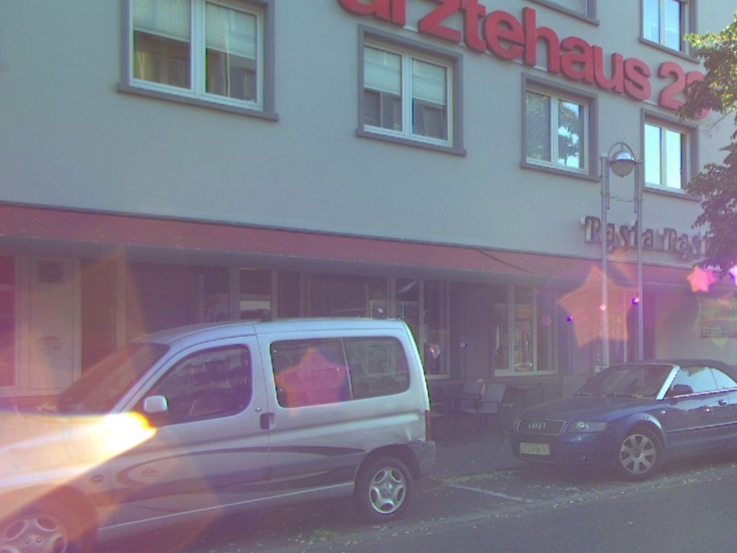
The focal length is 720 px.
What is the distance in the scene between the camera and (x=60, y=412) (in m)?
5.37

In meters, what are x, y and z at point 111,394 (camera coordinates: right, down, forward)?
(-1.77, 0.81, 5.40)

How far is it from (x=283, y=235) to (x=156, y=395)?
195 inches

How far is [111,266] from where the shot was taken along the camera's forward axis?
10.2m

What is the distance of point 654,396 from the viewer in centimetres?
820

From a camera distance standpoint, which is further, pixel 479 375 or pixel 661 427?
pixel 479 375

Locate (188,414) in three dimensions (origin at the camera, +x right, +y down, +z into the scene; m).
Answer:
(-1.29, 0.97, 5.53)

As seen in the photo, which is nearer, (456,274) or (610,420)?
(610,420)

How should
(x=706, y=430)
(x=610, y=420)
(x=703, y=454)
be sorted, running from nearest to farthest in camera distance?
(x=610, y=420), (x=706, y=430), (x=703, y=454)

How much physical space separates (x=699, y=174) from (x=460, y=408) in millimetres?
6195

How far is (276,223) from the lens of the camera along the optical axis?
10.8 metres

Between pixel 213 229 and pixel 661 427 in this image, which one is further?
pixel 213 229

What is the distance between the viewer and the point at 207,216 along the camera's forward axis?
1034 centimetres

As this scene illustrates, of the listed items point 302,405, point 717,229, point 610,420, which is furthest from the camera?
point 717,229

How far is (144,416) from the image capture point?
5.39m

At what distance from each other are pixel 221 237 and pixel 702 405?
625cm

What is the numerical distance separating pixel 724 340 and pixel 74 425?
1505cm

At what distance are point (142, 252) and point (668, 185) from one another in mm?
11950

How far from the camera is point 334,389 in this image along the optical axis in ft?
20.3

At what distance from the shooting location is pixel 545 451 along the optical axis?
7993mm

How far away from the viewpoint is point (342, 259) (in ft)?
30.3

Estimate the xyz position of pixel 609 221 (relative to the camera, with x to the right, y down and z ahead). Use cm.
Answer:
(490, -110, 1424)

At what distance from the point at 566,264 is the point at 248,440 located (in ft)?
26.2
